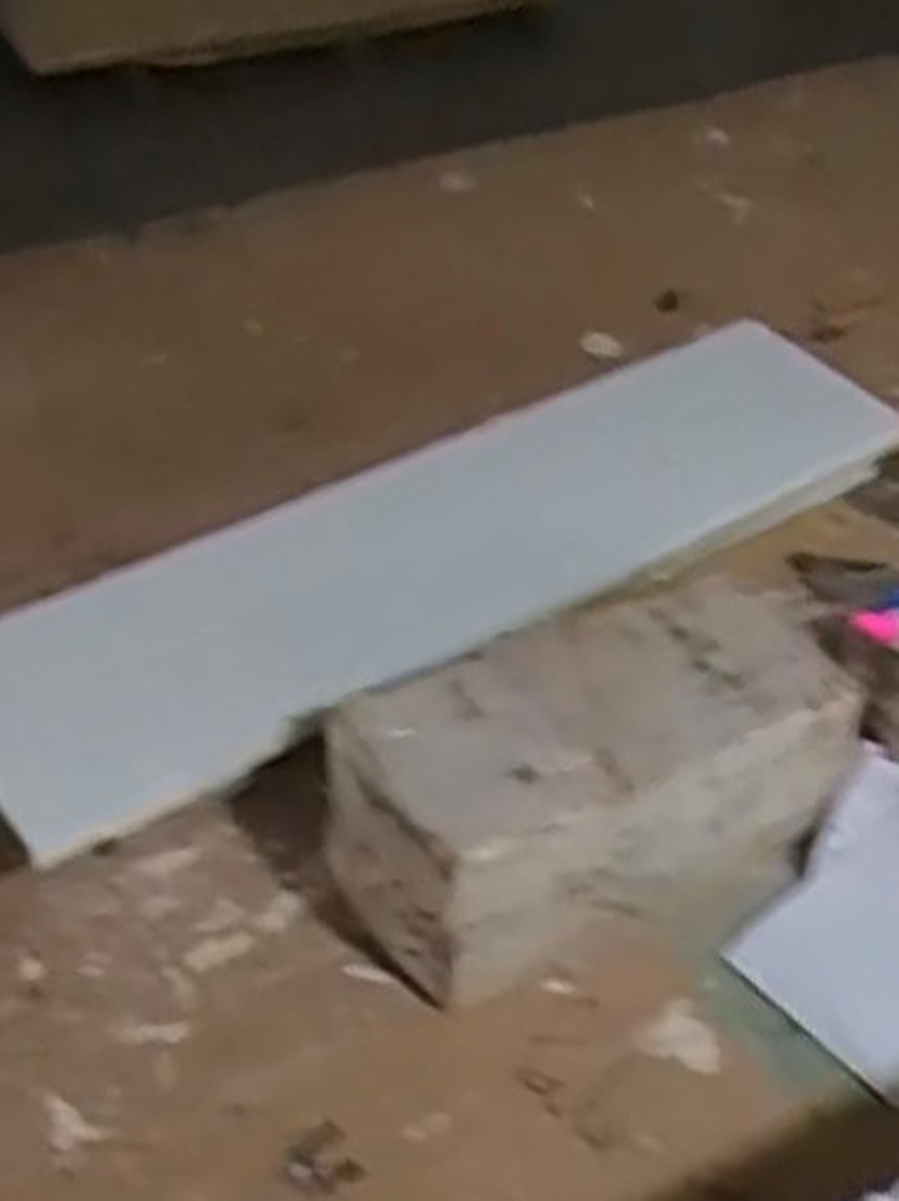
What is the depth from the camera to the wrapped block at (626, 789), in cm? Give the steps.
Edge pixels: (344, 898), (827, 657)
Physical size across the view ≈ 24.8 cm
Size in the image = √((827 − 344)² + (898 − 657)²) = 540 px
Focal length ≈ 1570 px
Depth = focal length × physical size / size in the image = 1570 × 24.8 / 540 = 72.1 cm
